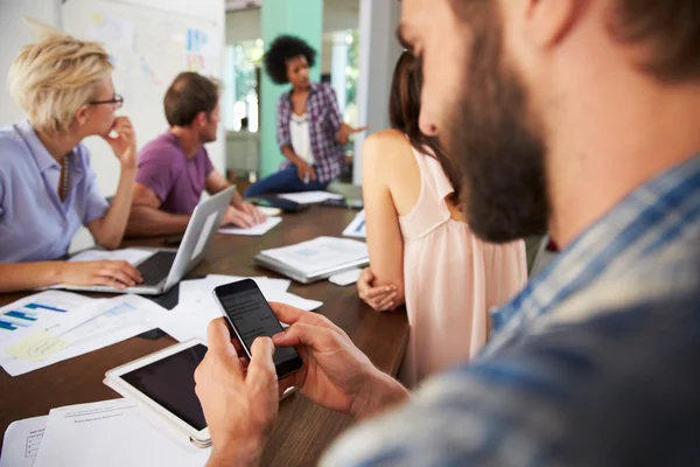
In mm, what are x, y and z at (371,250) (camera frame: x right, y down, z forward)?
(53, 41, 1199)

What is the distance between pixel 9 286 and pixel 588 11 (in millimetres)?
1234

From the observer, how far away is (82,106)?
1463 millimetres

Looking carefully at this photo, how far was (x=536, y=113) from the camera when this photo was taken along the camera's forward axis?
0.37 metres

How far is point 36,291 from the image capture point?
1116 millimetres

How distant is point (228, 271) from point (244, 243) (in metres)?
0.28

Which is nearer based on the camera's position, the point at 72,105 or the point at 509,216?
the point at 509,216

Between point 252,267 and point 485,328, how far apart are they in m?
0.63

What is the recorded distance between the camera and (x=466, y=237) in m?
1.16

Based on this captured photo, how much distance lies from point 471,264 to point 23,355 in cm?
93

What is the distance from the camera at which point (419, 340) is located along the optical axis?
118cm

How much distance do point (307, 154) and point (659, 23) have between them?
363cm

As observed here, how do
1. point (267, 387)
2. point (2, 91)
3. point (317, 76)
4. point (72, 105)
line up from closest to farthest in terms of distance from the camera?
point (267, 387) → point (72, 105) → point (2, 91) → point (317, 76)

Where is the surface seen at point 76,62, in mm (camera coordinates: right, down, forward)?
(-799, -499, 1435)

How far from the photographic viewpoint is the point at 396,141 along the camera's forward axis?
1178 mm

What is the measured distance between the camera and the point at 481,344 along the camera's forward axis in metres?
1.16

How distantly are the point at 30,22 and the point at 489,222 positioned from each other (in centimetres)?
183

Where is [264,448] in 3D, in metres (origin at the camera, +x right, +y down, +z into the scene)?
(-0.11, 0.27, 0.60)

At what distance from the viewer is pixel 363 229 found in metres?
1.78

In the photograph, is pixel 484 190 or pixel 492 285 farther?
pixel 492 285

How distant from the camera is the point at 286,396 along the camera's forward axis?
0.76 meters

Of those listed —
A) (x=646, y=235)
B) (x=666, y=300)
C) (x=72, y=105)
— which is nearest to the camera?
(x=666, y=300)

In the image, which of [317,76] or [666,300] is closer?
[666,300]
